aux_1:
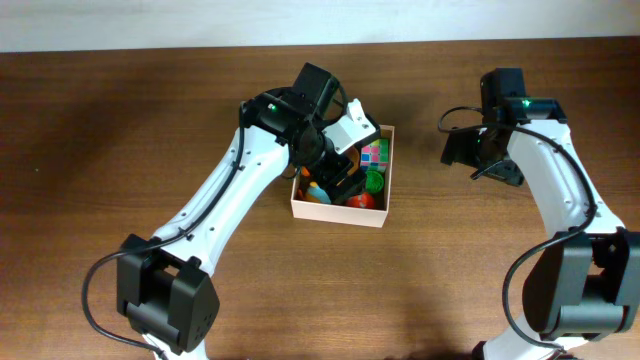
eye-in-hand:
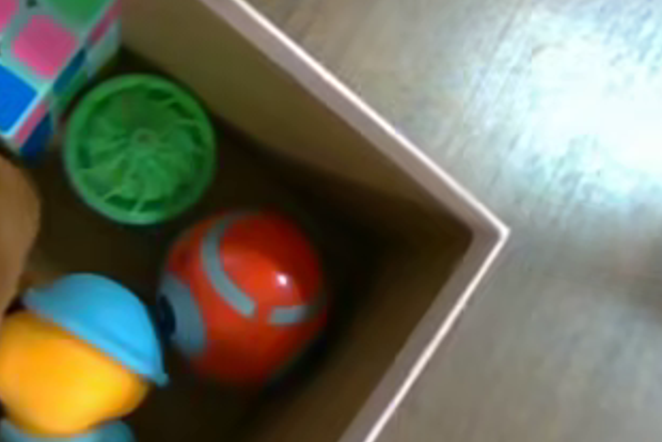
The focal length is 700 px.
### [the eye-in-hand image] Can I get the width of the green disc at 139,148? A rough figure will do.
about 53 mm

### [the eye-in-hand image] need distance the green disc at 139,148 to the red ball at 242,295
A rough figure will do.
about 62 mm

